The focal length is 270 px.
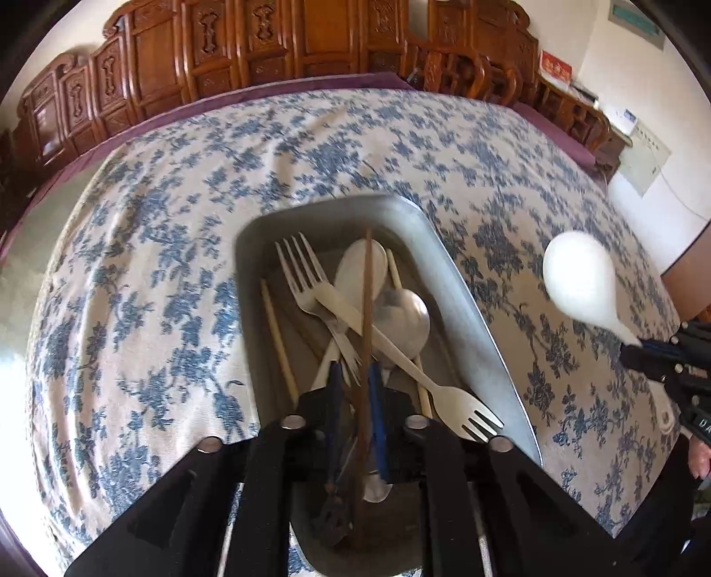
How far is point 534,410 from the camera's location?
16.0cm

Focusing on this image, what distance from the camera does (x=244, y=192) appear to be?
250mm

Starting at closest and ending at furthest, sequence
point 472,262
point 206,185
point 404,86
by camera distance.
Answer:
point 472,262 < point 206,185 < point 404,86

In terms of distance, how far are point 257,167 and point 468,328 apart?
27.8cm

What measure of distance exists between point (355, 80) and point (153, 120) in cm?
80.9

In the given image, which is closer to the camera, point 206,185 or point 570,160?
point 206,185

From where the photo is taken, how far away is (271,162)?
10.90 inches

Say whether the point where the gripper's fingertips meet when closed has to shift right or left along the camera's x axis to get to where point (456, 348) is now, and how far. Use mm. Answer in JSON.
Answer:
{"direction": "right", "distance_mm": 67}

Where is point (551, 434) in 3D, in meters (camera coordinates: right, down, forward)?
(0.150, 0.101, 0.150)

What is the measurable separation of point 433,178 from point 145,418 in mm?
358

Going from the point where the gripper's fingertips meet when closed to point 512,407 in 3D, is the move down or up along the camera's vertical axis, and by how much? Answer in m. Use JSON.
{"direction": "down", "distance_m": 0.020}

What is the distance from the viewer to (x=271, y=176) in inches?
10.32

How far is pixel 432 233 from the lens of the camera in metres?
0.162

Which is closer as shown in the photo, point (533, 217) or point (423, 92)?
point (533, 217)

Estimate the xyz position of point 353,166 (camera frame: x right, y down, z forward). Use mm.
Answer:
(-2, -152, 279)

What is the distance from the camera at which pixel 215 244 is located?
0.709 feet

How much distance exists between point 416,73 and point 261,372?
3.797ft

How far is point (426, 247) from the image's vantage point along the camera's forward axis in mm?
174

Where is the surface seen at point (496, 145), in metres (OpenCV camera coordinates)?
(0.237, -0.264, 0.360)

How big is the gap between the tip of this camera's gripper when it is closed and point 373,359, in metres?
0.040

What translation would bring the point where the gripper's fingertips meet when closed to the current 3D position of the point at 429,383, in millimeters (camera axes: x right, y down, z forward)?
(47, 16, 31)

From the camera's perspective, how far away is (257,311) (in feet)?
0.545

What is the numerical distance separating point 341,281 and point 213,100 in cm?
102.0

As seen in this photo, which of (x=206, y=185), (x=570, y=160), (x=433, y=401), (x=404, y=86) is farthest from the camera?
(x=404, y=86)

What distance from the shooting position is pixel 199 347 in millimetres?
171

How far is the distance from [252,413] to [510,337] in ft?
0.637

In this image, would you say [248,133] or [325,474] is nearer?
[325,474]
